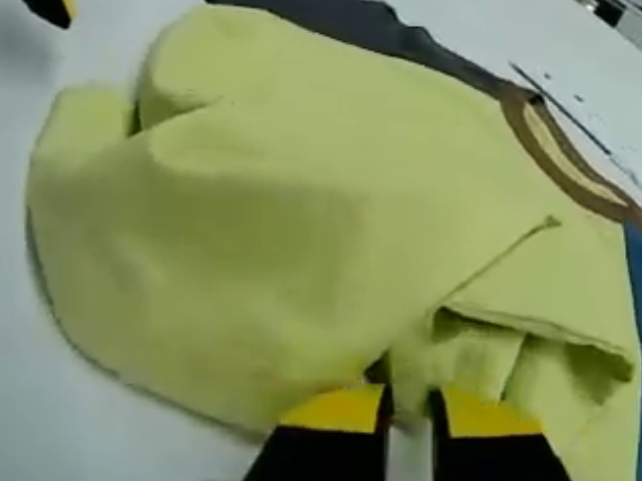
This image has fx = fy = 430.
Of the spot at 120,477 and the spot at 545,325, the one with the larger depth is the spot at 545,325.
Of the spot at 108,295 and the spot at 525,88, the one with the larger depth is the spot at 525,88.
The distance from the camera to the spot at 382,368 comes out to 11.9 centimeters.
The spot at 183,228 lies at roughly 10.6 centimeters from the camera.
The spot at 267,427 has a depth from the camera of 10.9 centimeters.
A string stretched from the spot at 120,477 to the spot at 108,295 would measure 5.1 centimeters.
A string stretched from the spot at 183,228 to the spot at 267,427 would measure 5.7 centimeters.
